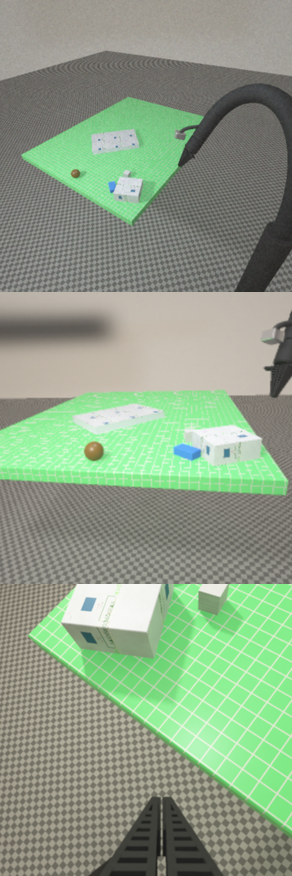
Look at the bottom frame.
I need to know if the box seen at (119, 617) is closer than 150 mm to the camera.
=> no
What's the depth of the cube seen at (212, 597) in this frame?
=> 223 mm
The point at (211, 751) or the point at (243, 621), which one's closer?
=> the point at (211, 751)
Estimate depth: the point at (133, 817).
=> 904 mm
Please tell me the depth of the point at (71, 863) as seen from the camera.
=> 903 mm
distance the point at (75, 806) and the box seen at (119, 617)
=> 918 mm
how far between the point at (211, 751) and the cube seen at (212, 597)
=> 160 mm
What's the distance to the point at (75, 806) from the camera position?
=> 967 mm
